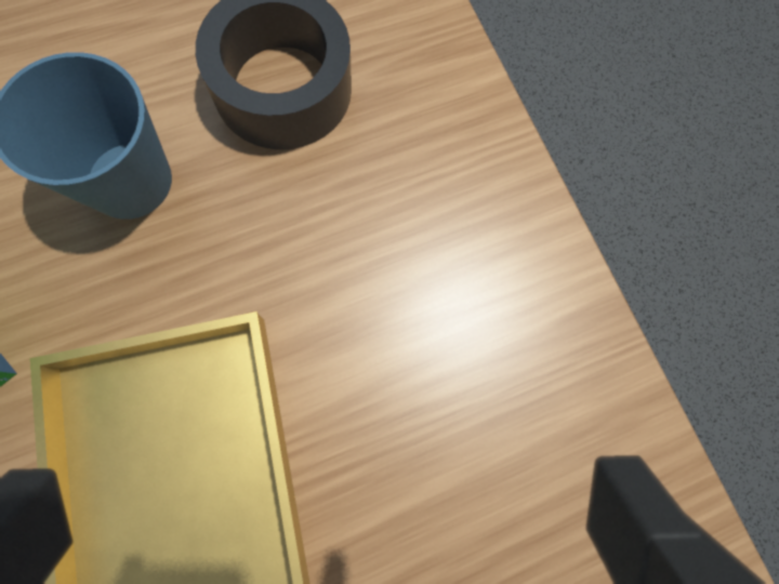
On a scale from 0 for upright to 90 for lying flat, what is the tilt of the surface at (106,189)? 9°.
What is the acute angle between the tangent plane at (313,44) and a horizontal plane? 90°.
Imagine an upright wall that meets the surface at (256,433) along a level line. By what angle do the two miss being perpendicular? 0°.
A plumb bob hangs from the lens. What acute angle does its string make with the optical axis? 14°.
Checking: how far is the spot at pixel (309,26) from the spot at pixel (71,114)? 7.1 inches.
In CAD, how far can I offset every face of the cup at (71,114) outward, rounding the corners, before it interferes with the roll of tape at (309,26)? 1.8 inches.
